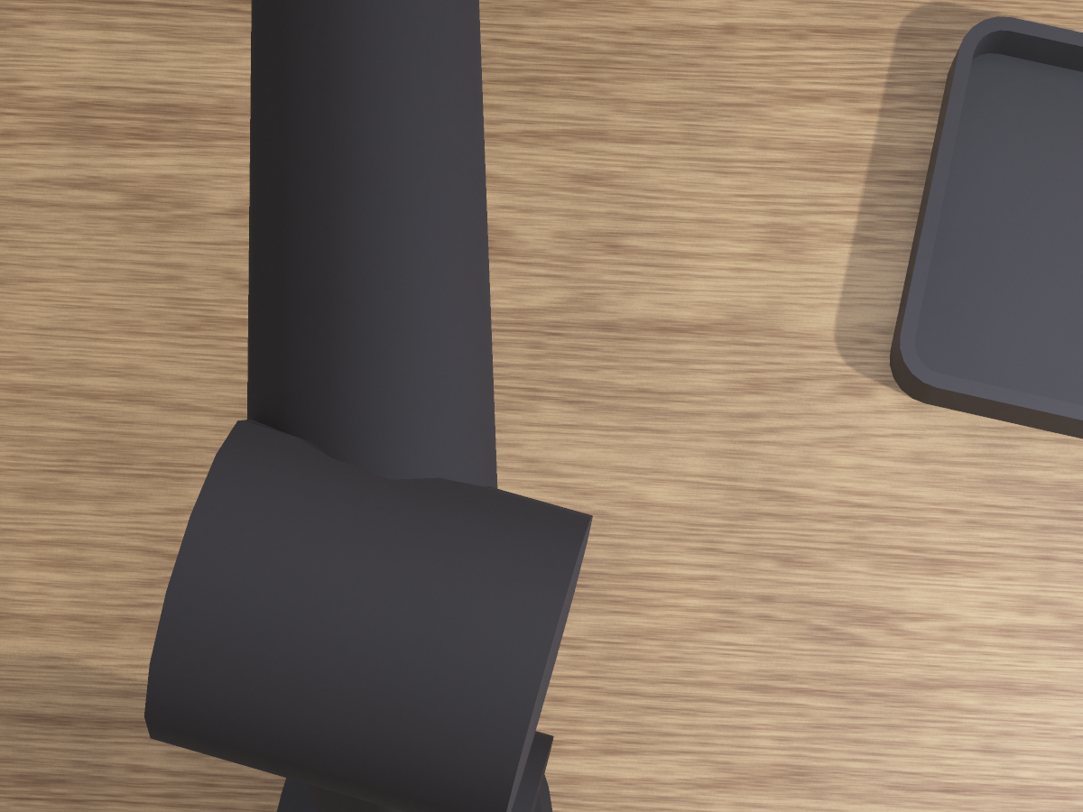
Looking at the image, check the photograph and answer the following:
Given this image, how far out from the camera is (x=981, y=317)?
99.2 cm

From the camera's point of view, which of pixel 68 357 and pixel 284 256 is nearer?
pixel 284 256

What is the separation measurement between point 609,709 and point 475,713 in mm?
445

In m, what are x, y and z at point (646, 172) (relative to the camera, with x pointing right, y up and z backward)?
(0.042, 0.093, -1.007)

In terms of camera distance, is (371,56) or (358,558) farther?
(371,56)

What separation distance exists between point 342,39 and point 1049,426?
1.520 ft

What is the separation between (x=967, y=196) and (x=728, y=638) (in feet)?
0.658

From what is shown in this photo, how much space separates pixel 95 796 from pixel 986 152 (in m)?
0.429

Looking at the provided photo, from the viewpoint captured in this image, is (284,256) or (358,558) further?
(284,256)

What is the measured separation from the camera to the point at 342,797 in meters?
0.638

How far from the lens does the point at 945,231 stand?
3.278ft

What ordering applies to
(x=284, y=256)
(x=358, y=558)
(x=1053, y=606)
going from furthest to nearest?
(x=1053, y=606)
(x=284, y=256)
(x=358, y=558)

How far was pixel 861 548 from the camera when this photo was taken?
97.6 centimetres

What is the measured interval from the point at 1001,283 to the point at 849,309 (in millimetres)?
60

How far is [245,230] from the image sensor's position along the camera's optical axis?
3.287 ft

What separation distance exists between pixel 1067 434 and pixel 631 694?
0.198 metres

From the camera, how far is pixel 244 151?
3.309ft

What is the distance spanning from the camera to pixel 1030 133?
1.008 metres

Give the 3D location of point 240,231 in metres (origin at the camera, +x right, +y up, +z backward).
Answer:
(-0.119, 0.069, -1.002)

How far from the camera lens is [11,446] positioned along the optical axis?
0.983m

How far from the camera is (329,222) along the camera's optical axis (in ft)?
1.878

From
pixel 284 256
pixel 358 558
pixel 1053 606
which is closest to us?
pixel 358 558

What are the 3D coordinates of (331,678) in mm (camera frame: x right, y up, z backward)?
(-43, -57, -524)
